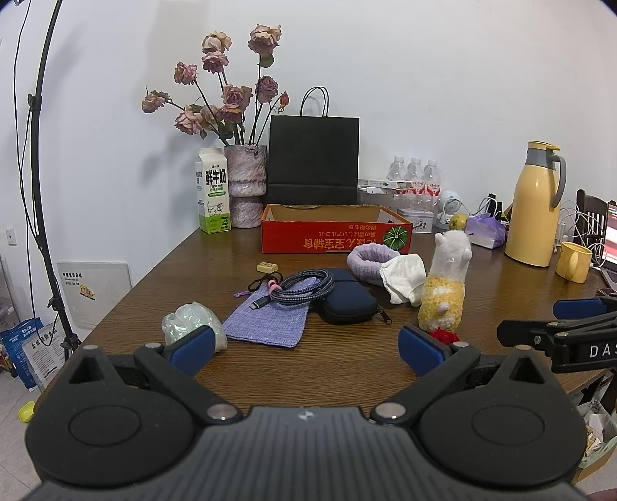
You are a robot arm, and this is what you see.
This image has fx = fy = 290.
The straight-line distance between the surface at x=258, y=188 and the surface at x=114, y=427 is 77.1 centimeters.
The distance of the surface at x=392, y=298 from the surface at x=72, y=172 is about 117.8 centimeters.
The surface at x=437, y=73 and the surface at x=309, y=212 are 68.1 centimeters apart.
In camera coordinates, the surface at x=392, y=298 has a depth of 37.1 centimeters.
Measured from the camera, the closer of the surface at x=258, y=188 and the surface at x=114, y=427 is the surface at x=114, y=427.
